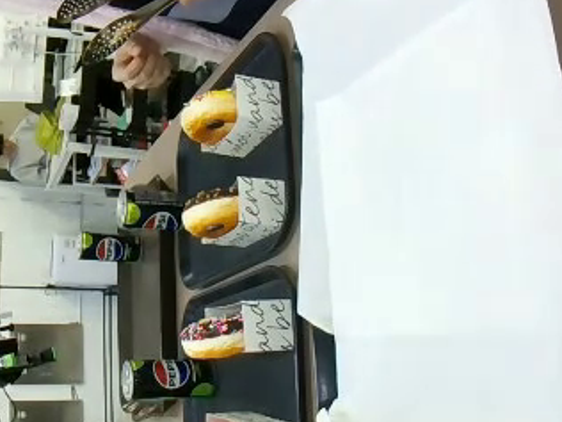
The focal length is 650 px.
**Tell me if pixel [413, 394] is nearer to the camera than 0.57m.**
Yes.

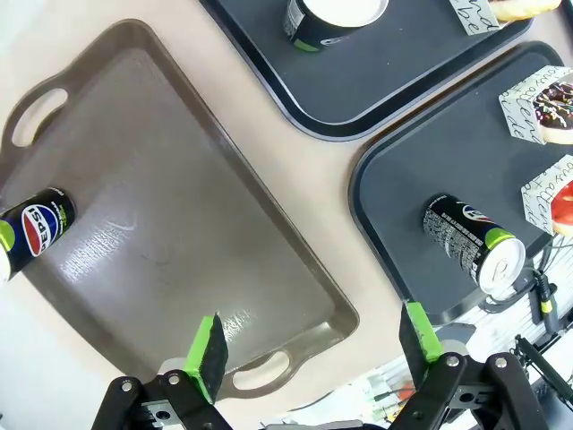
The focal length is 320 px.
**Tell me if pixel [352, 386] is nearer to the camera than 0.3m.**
No.

